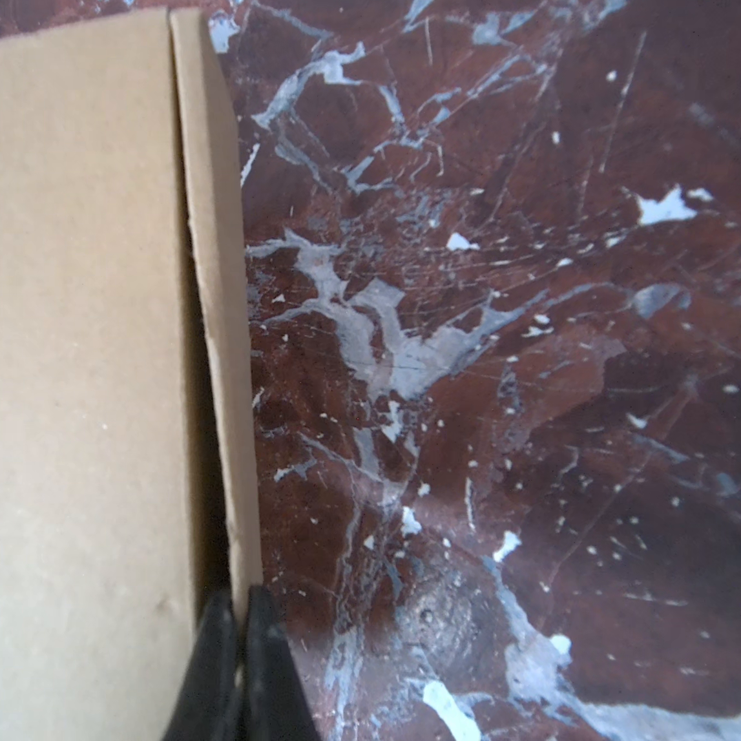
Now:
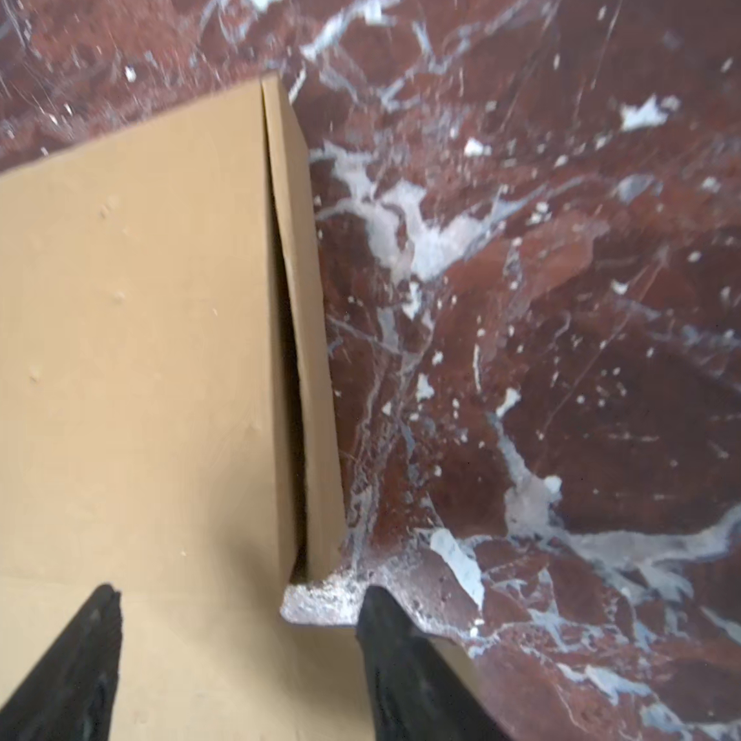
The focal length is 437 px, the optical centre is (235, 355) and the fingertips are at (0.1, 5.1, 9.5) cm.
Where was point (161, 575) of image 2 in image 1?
out of view
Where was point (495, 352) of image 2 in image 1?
[490, 487]
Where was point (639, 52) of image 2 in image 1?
[660, 127]
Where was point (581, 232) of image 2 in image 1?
[590, 352]
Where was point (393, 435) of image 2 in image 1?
[377, 573]
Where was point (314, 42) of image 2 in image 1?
[268, 109]
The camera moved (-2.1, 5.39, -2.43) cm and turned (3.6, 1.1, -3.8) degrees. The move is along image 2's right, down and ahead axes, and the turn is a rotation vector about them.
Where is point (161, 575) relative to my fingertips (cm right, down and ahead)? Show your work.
Same point in image 1: out of view, so can't triangulate
Estimated depth ≈ 14.0 cm
Right of the camera ≈ -2.4 cm
Down from the camera ≈ 6.6 cm
From the fingertips = (right, down, depth) - fingertips = (-2.4, 6.6, 14.0) - (0.1, 5.1, 9.5) = (-2.5, 1.5, 4.5) cm
Between the fingers? no
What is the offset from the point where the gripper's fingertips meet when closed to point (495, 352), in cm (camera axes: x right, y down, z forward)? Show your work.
Same point in image 1: (490, 487)
Lens distortion: small
Corrected for the turn = (490, 487) rotated by (-3.6, -1.1, 3.8) degrees = (474, 533)
Parallax in y = 533 - 352 = 181 px
Pixels from centre = 533 - 355 = 178 px
Depth = (focal length · move down - pixels from centre · move ahead) / parallax = (437 · 5.39 - 178 · (-2.43)) / 181 = (2355.43 - (-432.54)) / 181 = 2787.97 / 181 = 15.4 cm
Right of the camera = (x - centre x) · depth / focal length = (495 - 235) · 15.4 / 437 = 9.2 cm
Down from the camera = (y - centre y) · depth / focal length = (352 - 355) · 15.4 / 437 = -0.1 cm
From the fingertips = (right, down, depth) - fingertips = (9.2, -0.1, 15.4) - (0.1, 5.1, 9.5) = (9.1, -5.2, 5.9) cm
Between the fingers? no
